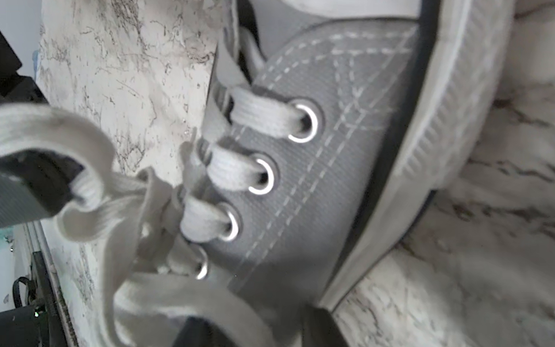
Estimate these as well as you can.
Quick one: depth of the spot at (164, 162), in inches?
9.1
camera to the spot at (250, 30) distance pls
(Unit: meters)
0.098
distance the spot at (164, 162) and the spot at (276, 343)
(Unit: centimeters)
15.1
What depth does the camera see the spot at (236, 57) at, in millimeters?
100
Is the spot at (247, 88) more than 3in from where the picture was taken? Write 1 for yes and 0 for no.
1
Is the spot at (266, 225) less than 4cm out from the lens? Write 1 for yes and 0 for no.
0
